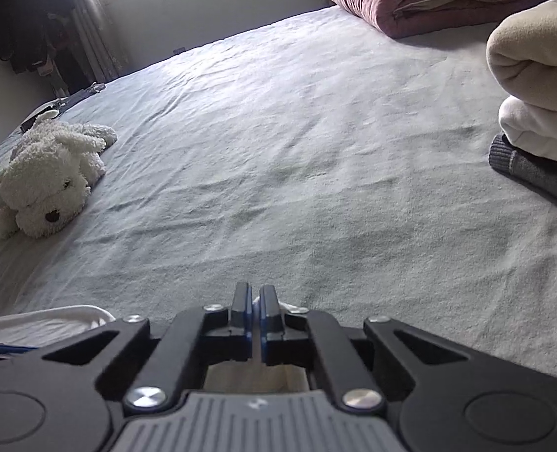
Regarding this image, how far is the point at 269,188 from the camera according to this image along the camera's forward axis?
0.352 meters

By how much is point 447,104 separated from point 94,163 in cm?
49.8

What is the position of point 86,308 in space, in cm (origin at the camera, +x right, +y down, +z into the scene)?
(-16.5, 7.4, 28.3)

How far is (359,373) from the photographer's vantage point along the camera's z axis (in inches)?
2.64

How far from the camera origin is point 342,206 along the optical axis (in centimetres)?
29.9

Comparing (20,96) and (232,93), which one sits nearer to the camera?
(232,93)

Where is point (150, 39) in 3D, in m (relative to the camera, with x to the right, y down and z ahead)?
(-0.865, -1.279, 2.182)

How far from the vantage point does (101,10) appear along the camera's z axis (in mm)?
1971

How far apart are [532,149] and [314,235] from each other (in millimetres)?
189

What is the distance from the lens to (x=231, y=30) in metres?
2.145

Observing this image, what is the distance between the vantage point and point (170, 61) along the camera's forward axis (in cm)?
123.2

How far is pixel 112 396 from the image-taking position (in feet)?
0.210

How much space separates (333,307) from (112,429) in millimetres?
189

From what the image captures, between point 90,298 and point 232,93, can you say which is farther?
point 232,93

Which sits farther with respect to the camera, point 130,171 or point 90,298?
point 130,171

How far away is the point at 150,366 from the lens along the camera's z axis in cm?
6.8

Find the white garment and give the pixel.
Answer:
(246, 376)

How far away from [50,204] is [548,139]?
0.538m
